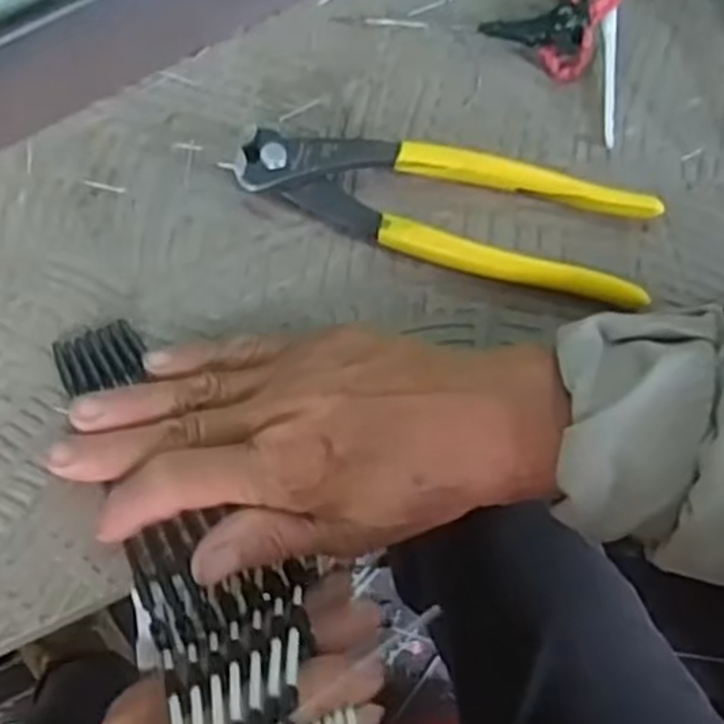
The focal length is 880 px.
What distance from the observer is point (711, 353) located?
28.7cm

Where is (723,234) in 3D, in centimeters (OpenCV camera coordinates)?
(14.7, -5.2, 37.1)

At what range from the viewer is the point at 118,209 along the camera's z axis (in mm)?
345

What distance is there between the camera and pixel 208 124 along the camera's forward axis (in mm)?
360

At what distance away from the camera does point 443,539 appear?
1.782 ft

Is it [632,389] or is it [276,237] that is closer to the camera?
[632,389]

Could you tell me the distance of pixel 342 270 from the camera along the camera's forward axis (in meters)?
0.346

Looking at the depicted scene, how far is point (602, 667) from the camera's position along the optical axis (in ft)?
1.625

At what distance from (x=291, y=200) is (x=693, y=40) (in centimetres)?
19.3

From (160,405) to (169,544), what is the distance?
1.92 inches

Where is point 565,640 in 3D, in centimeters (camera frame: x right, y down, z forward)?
(11.4, 15.8, 49.9)

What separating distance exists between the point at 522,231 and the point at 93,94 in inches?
7.25

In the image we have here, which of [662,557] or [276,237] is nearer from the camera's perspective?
[662,557]

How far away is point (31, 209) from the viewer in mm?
343

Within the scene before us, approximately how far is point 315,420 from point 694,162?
8.14 inches

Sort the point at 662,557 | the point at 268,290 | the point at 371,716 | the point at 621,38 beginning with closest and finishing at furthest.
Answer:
the point at 371,716 → the point at 662,557 → the point at 268,290 → the point at 621,38

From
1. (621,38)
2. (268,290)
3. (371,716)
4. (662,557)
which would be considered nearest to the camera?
(371,716)

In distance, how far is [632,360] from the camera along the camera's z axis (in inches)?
11.36

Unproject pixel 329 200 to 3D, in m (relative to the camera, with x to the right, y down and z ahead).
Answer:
(-0.013, -0.064, 0.351)

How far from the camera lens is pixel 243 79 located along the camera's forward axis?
36.9 cm

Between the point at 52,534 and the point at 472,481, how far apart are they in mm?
147

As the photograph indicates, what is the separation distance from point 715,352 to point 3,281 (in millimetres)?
255

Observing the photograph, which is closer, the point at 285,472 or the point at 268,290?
the point at 285,472
